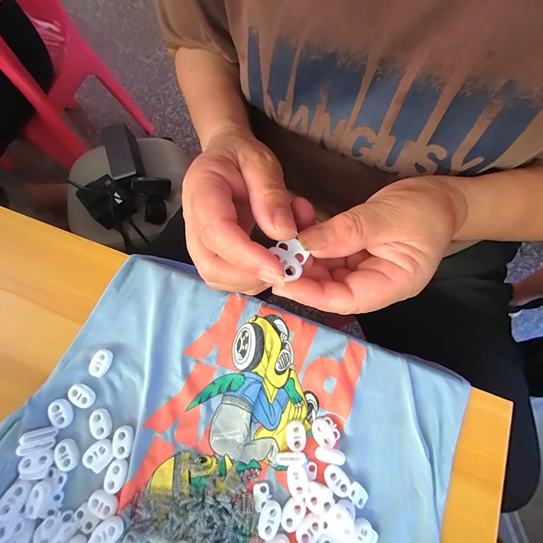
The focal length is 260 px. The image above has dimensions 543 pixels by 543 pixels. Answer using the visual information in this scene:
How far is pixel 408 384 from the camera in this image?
8.52 inches

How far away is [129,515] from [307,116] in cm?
33.7

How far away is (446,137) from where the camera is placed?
17.9 cm

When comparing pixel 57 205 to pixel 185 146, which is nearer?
pixel 57 205

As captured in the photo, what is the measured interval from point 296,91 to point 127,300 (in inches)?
9.01

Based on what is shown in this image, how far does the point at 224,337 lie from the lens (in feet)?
0.750

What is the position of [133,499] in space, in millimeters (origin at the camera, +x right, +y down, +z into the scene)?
(-105, 173, 196)

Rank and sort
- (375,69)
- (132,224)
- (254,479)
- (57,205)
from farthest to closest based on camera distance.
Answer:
(57,205), (132,224), (254,479), (375,69)

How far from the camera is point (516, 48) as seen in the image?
0.449 ft

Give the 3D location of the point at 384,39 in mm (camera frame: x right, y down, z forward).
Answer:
(70, -143, 159)

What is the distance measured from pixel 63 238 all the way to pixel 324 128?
0.272 m

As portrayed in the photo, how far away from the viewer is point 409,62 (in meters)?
0.165

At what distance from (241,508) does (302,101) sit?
0.316 metres

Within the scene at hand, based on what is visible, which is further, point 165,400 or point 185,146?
point 185,146

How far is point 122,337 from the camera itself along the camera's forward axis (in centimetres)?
23.0

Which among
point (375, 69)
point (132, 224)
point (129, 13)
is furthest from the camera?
point (129, 13)

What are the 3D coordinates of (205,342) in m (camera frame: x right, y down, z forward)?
(-0.058, 0.063, 0.228)

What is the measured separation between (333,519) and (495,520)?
12.5 cm

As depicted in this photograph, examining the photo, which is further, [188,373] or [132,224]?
[132,224]

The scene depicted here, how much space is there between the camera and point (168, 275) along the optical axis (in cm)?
24.3

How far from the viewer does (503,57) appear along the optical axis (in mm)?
140

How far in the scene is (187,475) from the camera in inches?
7.93

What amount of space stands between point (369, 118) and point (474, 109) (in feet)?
0.209
